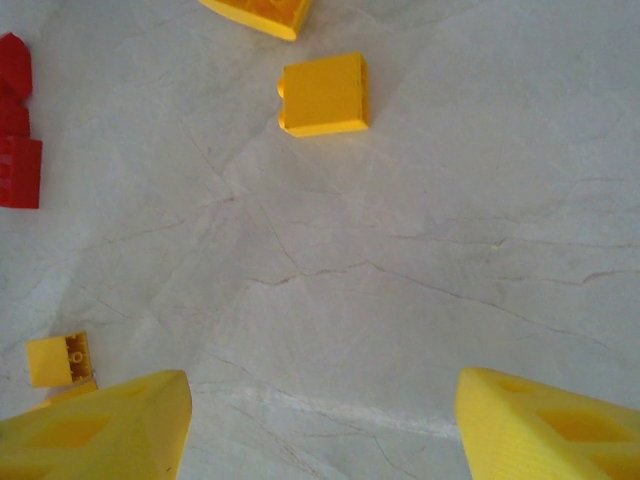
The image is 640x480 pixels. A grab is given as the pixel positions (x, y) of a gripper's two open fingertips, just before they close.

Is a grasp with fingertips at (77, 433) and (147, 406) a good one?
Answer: No

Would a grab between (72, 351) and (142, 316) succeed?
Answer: No

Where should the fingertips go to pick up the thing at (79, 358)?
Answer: [[47, 306], [62, 410]]

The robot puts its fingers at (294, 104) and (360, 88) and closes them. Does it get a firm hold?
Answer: No

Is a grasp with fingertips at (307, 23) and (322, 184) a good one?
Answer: Yes

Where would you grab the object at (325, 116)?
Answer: [[325, 47], [327, 155]]

